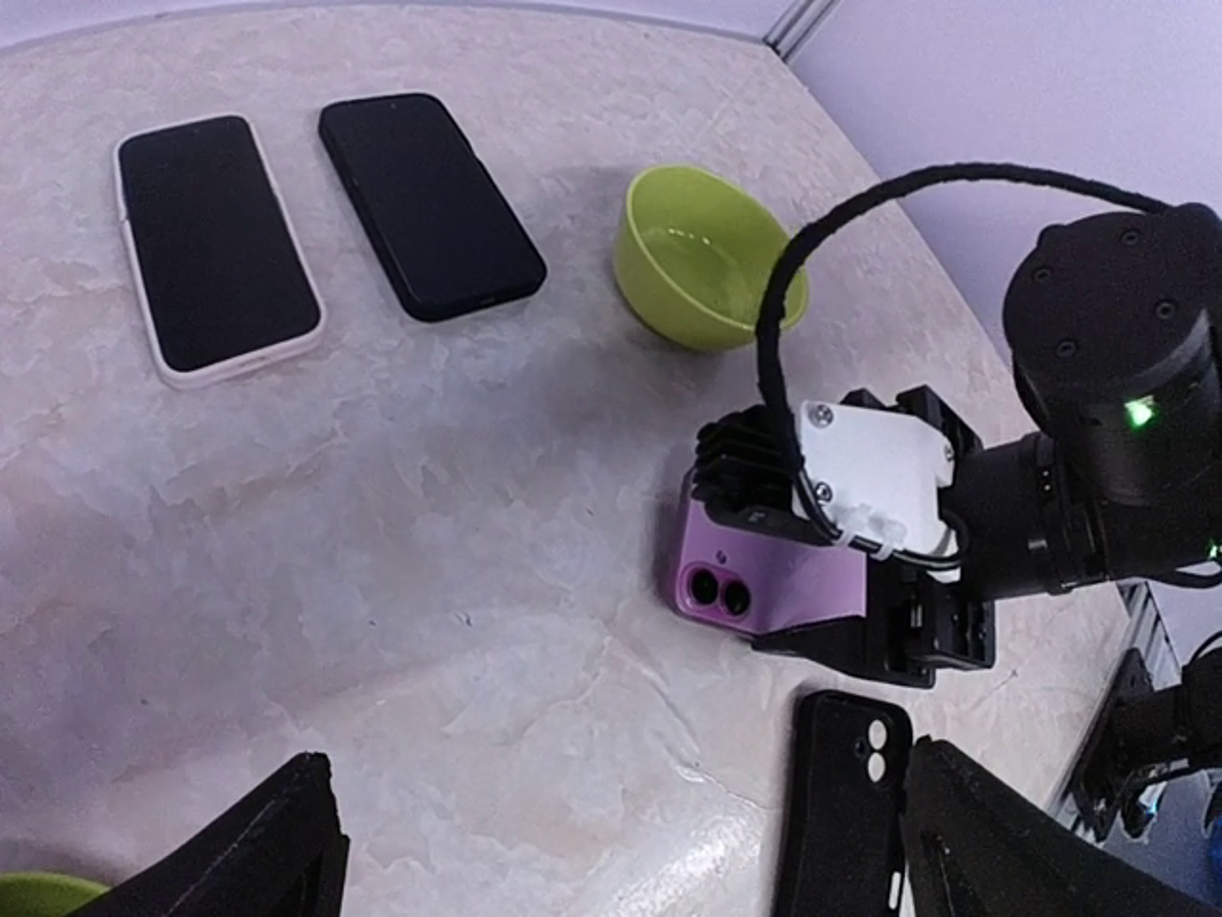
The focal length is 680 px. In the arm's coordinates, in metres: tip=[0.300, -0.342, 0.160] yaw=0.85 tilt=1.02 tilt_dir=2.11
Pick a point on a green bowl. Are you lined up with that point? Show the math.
Green bowl: pixel (711, 255)
Going straight down, the gripper lands at: (427, 787)
Gap right in the image ≈ 0.130 m
Gap up in the image ≈ 0.284 m
Image right, in the arm's axes = (cos(yaw), sin(yaw)) = (cos(0.85), sin(0.85)) = (0.660, 0.751)
Image up, in the arm's axes = (-sin(yaw), cos(yaw)) = (-0.751, 0.660)
Move = gap right × image right + gap up × image up = 0.130 × (0.660, 0.751) + 0.284 × (-0.751, 0.660) = (-0.127, 0.285) m
New position = tip + move = (0.300, -0.342) + (-0.127, 0.285) = (0.173, -0.057) m
Length of the move = √((-0.127)² + 0.285²) = 0.312 m
Lined up (within 0.02 m)? 0.312 ≥ 0.02, so no
